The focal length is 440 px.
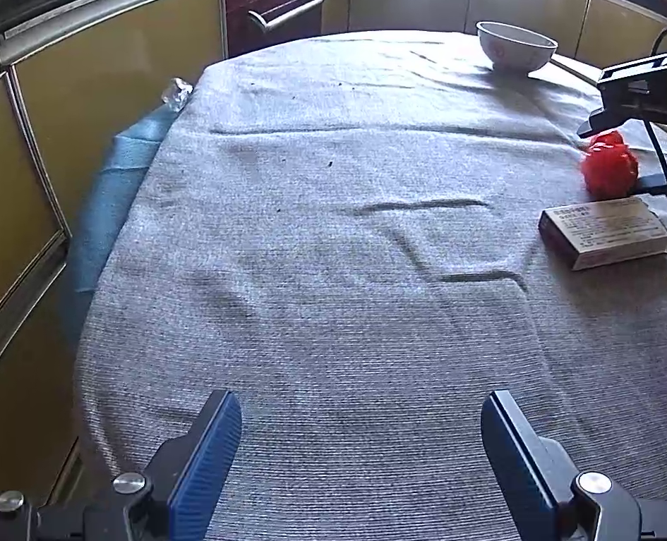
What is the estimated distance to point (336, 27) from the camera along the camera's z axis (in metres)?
1.296

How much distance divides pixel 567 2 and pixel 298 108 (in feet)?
4.514

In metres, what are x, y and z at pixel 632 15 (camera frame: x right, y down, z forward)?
(1.045, -0.931, 1.073)

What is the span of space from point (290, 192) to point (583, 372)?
0.212 metres

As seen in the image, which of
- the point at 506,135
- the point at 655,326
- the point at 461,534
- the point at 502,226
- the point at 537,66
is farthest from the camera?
the point at 537,66

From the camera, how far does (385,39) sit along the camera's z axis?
23.25 inches

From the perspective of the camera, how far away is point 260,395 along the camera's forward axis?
0.183 meters

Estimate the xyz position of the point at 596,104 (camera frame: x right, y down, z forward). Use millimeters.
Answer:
(347, -227, 472)

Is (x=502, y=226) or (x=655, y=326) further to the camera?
(x=502, y=226)

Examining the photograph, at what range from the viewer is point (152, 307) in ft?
0.701

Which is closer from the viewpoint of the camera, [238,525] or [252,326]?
[238,525]

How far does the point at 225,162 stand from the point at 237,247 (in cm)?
9.8

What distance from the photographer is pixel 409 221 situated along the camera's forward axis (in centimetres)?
27.0

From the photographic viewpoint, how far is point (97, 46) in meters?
0.377

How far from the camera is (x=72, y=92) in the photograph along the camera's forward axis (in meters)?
0.366

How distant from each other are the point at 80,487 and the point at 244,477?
462mm

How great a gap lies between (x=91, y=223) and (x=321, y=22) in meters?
1.138

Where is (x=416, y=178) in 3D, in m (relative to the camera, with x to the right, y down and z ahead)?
(0.059, -0.067, 0.307)

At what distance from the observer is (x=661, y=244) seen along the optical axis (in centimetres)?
24.9

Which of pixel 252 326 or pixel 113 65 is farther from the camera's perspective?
pixel 113 65

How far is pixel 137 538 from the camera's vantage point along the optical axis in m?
0.062

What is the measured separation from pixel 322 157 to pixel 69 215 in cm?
29.4

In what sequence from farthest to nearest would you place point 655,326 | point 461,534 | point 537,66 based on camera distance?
point 537,66 → point 655,326 → point 461,534
